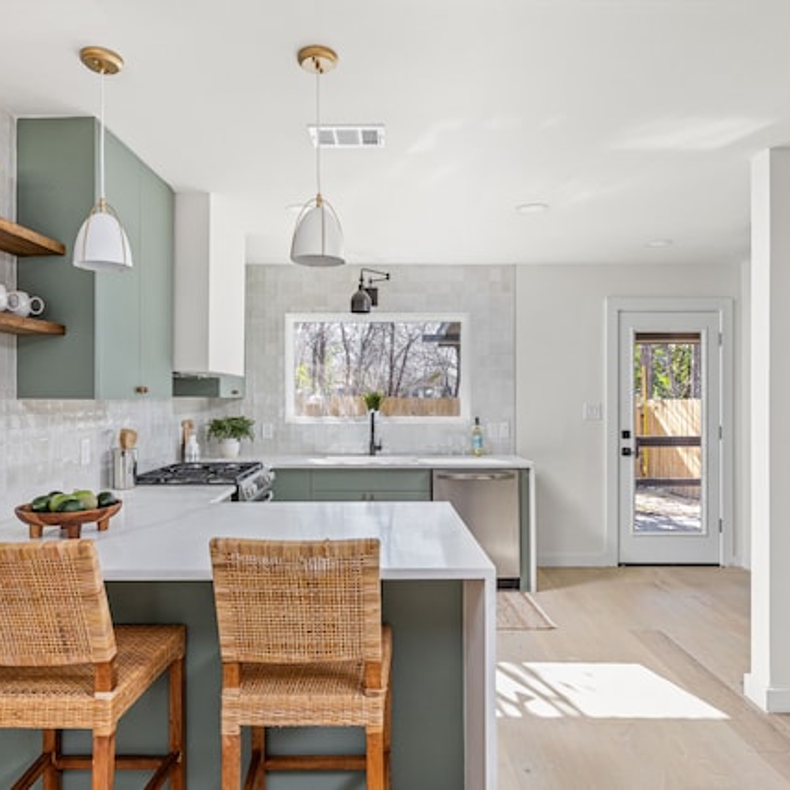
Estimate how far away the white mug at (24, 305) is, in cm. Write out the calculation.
Endpoints: (7, 303), (45, 303)
Physical size ≈ 12.5 cm
Apparent size = 45 − 7 = 38 px
Focal length ≈ 640 px
Distance = focal length × physical size ÷ apparent size = 640 × 12.5 ÷ 38 = 210.5 cm
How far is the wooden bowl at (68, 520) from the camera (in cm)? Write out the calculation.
Endpoints: (14, 512), (121, 508)
Physical size ≈ 32.5 cm
Apparent size = √((121 − 14)² + (512 − 508)²) = 107 px
Distance = focal length × physical size ÷ apparent size = 640 × 32.5 ÷ 107 = 194.4 cm
